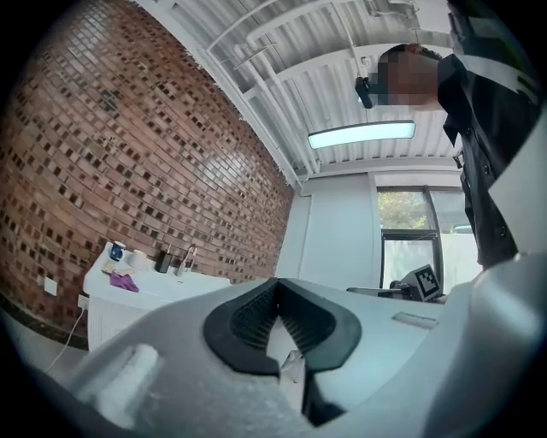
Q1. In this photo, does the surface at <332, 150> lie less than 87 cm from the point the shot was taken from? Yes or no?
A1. No

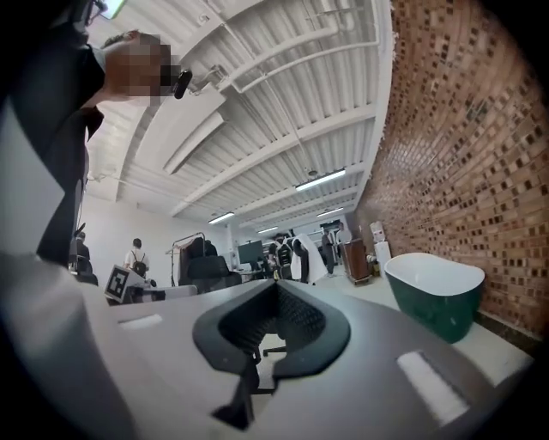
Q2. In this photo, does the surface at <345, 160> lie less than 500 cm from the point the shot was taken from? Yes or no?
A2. Yes

